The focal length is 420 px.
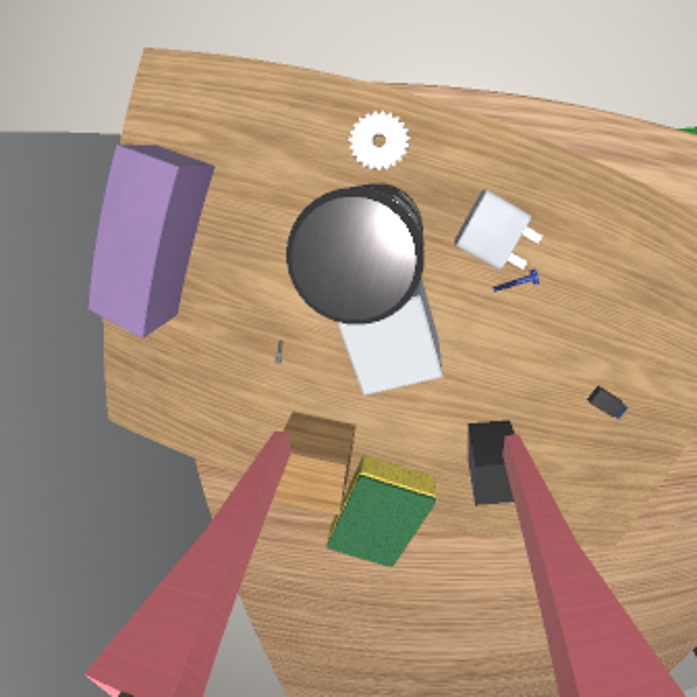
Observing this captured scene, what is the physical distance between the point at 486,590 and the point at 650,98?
1.248m

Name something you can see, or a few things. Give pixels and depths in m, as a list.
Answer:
- block (395, 347): 0.261 m
- sponge (382, 511): 0.363 m
- bolt (519, 281): 0.289 m
- can (357, 254): 0.187 m
- plug (494, 231): 0.263 m
- gear (370, 133): 0.261 m

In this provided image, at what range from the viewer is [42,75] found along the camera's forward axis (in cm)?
103.4

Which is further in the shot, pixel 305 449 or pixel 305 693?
pixel 305 693

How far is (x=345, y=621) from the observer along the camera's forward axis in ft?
1.703

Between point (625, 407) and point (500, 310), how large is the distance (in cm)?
15.6

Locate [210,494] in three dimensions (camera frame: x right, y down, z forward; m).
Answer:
(-0.160, 0.166, 0.444)

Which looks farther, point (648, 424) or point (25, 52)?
point (25, 52)

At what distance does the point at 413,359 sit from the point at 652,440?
0.283 m

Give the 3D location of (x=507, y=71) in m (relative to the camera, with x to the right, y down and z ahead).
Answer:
(0.387, -0.716, 0.856)

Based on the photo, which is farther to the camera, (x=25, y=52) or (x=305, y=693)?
(x=25, y=52)

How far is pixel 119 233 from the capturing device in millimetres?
273

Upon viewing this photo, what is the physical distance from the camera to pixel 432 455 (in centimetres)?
37.2

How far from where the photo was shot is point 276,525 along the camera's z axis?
446 millimetres

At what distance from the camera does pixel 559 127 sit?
0.807 ft

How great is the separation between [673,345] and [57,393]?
2.583 feet

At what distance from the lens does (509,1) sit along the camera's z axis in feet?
2.524

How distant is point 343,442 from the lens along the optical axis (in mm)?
344
